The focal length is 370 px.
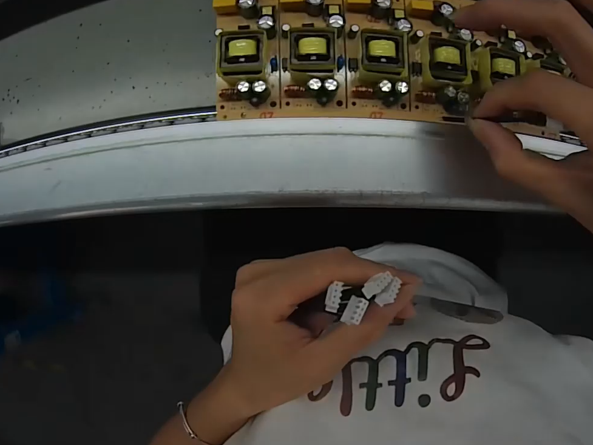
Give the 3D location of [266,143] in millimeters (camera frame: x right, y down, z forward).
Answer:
(-15, -41, 190)

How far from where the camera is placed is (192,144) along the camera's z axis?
0.627ft

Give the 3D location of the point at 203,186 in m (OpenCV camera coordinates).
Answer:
(-0.049, -0.020, 0.194)

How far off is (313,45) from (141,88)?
0.19 meters

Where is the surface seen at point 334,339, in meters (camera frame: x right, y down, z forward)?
(0.017, 0.052, 0.160)

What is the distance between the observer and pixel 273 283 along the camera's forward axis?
0.15m

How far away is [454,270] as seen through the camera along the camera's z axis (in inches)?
14.05

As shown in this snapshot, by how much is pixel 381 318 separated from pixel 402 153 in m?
0.09

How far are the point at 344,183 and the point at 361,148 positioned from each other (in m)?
0.02

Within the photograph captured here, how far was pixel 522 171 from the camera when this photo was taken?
0.14 meters

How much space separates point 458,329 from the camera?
0.22 m

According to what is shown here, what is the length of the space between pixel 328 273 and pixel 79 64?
316 millimetres

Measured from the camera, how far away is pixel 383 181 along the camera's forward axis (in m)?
0.19

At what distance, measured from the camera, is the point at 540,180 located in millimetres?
135

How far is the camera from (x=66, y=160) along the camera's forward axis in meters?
0.19

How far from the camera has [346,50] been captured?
0.19 metres
